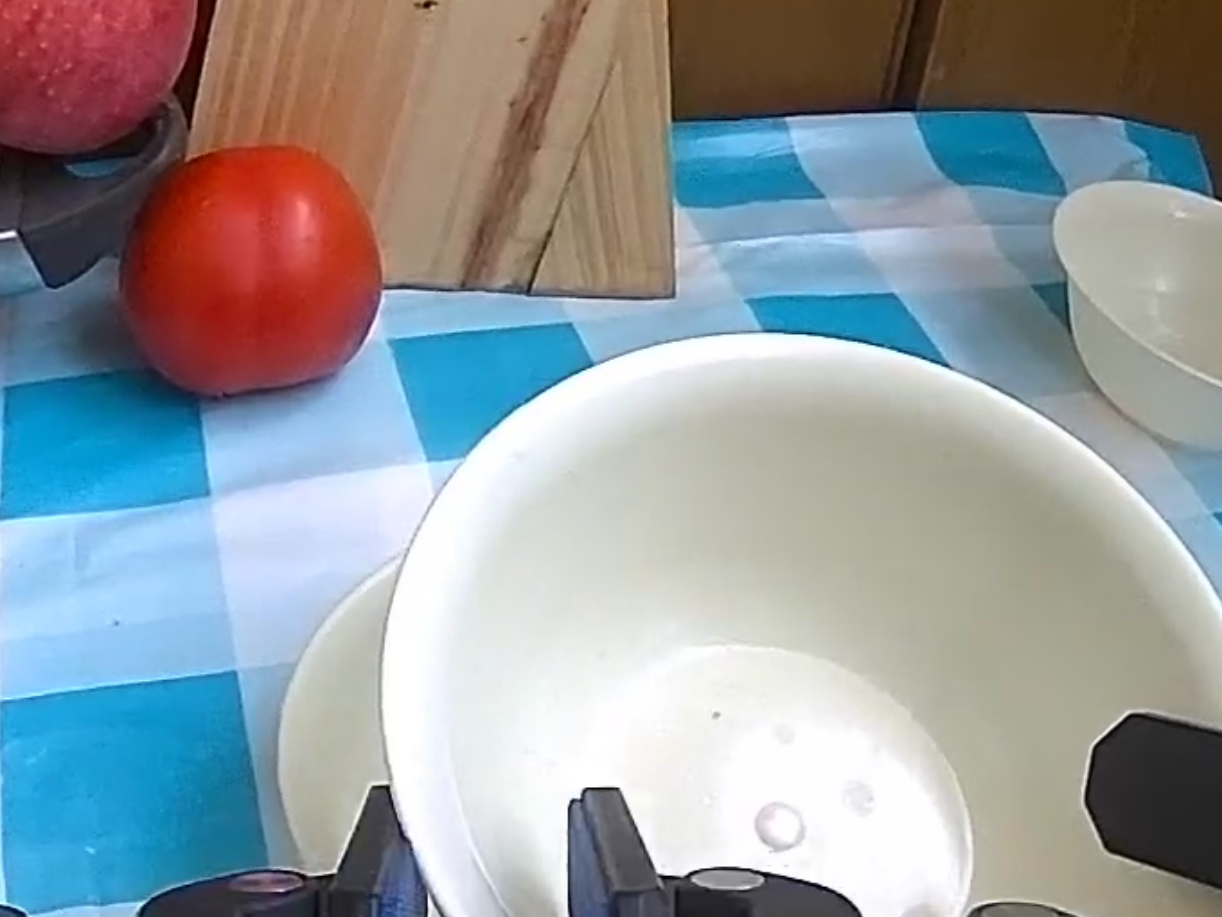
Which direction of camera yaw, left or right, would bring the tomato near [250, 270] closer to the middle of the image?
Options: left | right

left

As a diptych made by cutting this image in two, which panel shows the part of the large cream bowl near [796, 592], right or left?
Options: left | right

right

